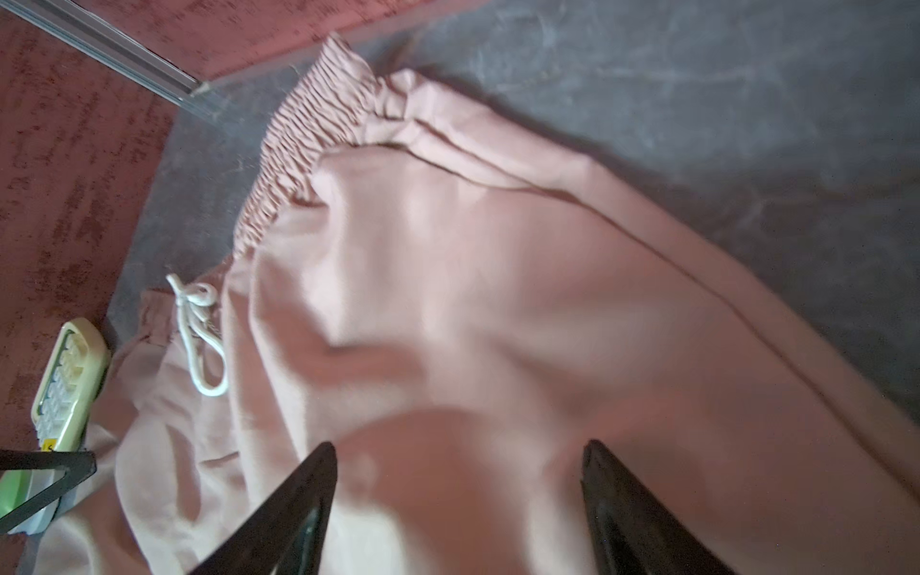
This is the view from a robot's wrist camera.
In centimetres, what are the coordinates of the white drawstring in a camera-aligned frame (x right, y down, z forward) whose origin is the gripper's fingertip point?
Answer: (-17.1, -4.0, 12.0)
